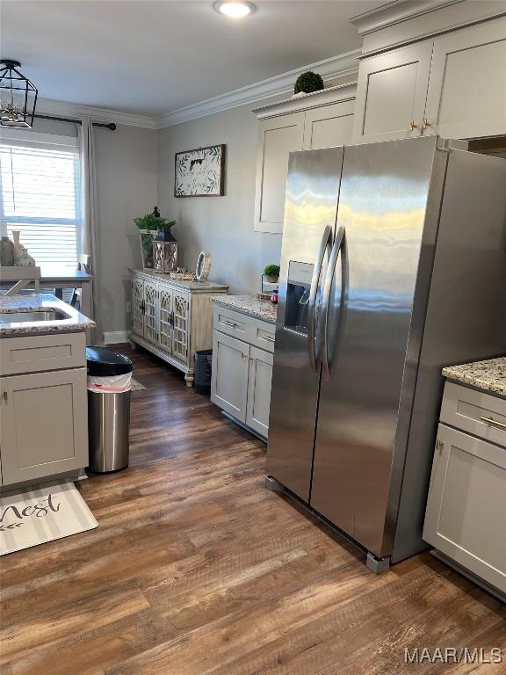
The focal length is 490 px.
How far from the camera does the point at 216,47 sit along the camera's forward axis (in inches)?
124

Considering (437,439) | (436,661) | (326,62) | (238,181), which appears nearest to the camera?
(436,661)

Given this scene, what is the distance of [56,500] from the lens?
2568mm

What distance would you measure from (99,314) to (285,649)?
4560mm

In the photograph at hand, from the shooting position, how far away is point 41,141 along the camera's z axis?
5004 millimetres

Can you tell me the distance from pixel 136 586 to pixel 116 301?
4159 millimetres

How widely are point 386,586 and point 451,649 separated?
1.13 ft

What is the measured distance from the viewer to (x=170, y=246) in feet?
16.9

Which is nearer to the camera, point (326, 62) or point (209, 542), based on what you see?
point (209, 542)

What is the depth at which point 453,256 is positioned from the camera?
6.39ft

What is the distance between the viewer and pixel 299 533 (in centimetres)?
243

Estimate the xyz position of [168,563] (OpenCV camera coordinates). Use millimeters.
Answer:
(-374, 998, 2156)

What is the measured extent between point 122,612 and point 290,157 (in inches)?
85.2

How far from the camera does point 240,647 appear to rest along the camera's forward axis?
68.8 inches

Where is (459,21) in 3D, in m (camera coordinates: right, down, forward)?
(0.88, -1.35, 2.08)

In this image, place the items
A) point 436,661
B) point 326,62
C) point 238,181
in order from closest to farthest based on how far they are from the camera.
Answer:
point 436,661
point 326,62
point 238,181

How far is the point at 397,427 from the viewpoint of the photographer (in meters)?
2.02

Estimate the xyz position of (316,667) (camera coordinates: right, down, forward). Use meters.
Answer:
(0.22, 1.14, 1.69)

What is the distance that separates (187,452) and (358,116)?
2.24 m

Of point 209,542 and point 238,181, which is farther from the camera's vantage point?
point 238,181

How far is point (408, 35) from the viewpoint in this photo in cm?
230

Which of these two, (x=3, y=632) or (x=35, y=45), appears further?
(x=35, y=45)

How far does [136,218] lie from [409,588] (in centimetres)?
484
